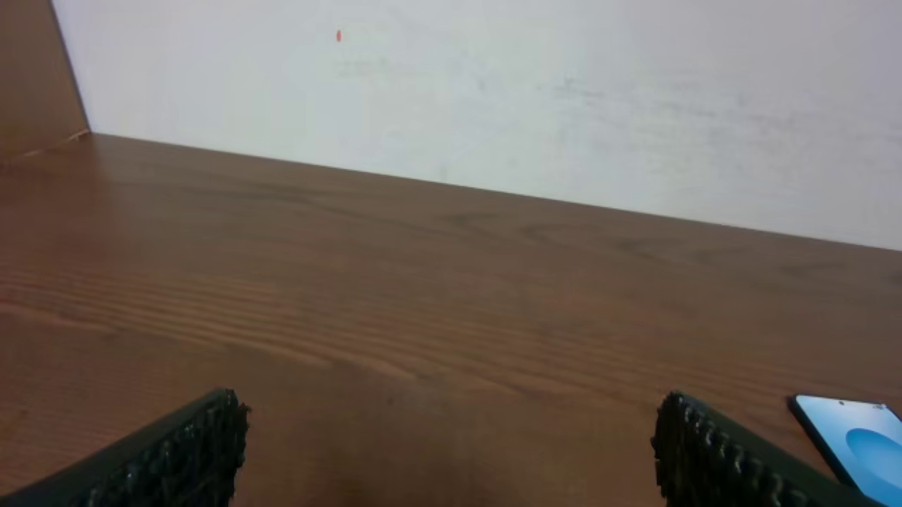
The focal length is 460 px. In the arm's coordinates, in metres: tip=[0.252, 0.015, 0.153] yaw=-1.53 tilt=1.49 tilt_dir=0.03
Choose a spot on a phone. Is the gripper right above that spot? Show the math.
Phone: at (853, 428)
Spot straight below the gripper: below the picture
Gap right in the picture ≈ 0.302 m
Gap up in the picture ≈ 0.145 m
Picture right, in the arm's axes = (cos(yaw), sin(yaw)) = (cos(-1.53), sin(-1.53)) = (0.041, -0.999)
Picture up, in the arm's axes = (-sin(yaw), cos(yaw)) = (0.999, 0.041)
Move = gap right × picture right + gap up × picture up = 0.302 × (0.041, -0.999) + 0.145 × (0.999, 0.041) = (0.157, -0.296) m
New position = tip + move = (0.252, 0.015) + (0.157, -0.296) = (0.409, -0.281) m
Length of the move = √(0.157² + (-0.296)²) = 0.335 m
Lined up (within 0.02 m)? 0.335 ≥ 0.02, so no
